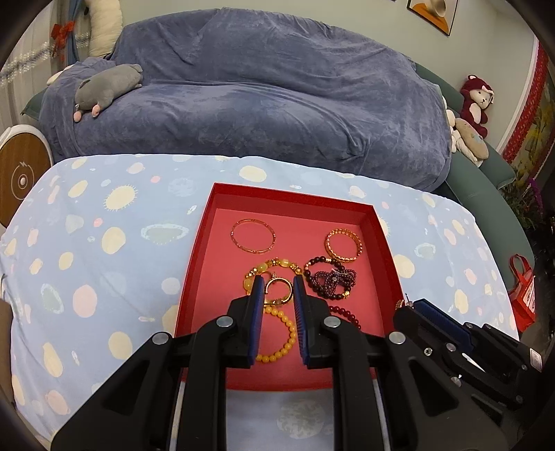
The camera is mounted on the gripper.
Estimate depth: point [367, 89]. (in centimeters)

95.2

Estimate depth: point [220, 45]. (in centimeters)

82.5

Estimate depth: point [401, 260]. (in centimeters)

31.1

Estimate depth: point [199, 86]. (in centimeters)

85.9

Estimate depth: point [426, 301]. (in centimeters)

11.8

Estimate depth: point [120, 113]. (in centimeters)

62.7

